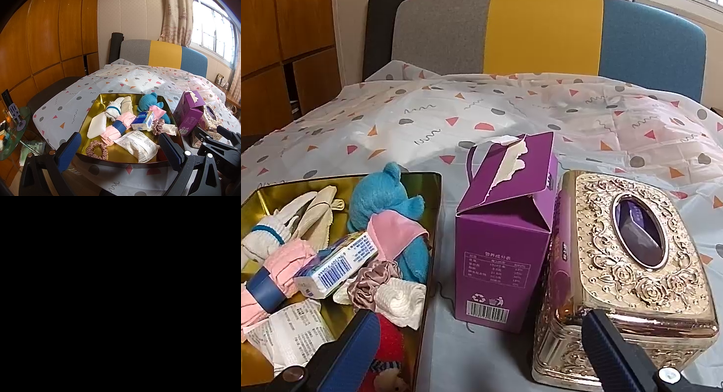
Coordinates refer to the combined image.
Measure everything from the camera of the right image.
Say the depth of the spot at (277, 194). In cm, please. ~36.0 centimeters
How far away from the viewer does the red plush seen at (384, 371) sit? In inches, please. ~6.7 inches
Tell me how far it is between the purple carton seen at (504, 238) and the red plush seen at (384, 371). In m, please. ~0.122 meters
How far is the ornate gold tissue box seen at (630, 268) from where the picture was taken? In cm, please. ~16.9 centimeters
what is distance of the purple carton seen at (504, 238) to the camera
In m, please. ~0.185 meters
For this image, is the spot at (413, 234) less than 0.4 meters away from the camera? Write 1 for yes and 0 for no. 1
